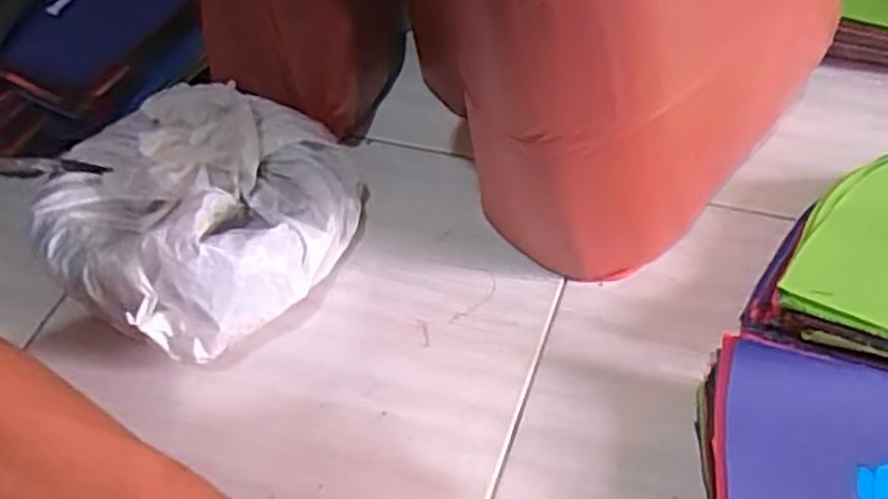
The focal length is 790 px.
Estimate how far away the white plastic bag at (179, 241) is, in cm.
64.0
